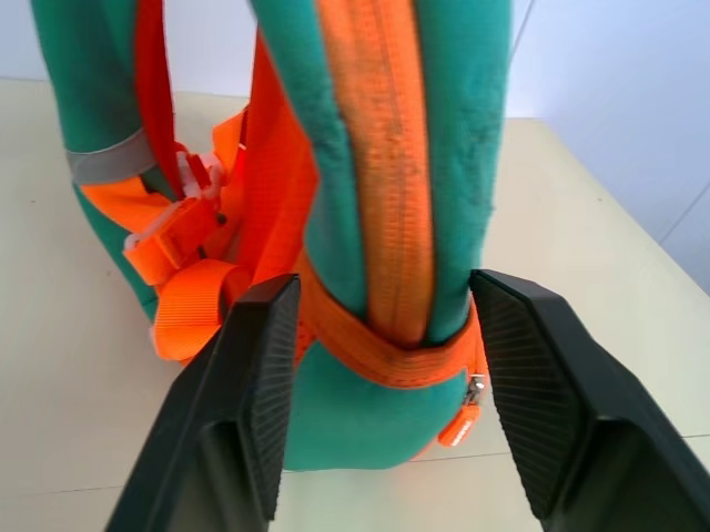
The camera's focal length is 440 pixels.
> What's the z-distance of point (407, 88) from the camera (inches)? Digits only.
3.0
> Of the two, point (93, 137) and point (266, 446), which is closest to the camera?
point (266, 446)
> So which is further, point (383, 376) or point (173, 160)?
point (173, 160)
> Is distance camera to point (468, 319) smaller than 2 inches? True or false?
False
